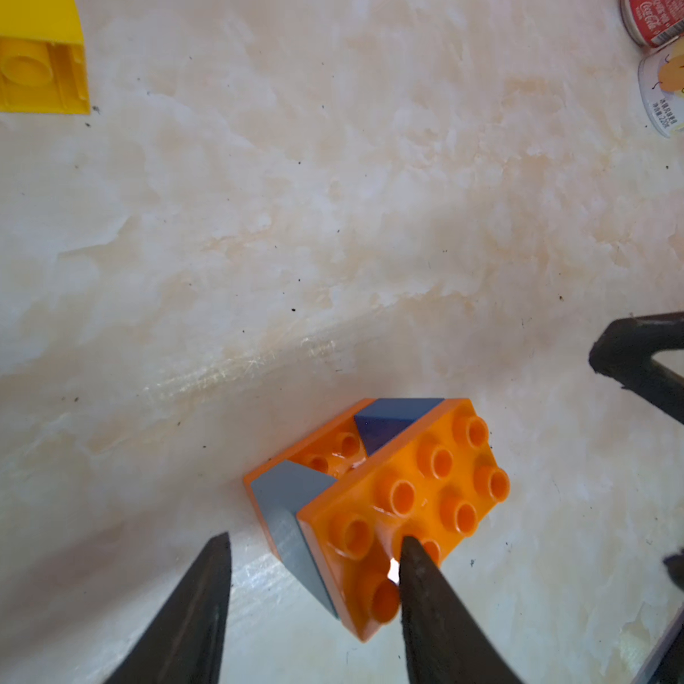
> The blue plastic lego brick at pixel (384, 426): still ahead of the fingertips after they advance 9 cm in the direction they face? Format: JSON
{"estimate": false}
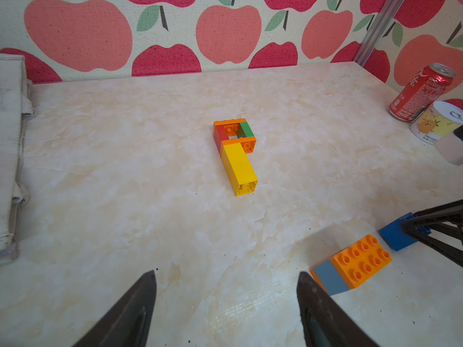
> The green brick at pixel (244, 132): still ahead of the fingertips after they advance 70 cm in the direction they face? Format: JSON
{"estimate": false}
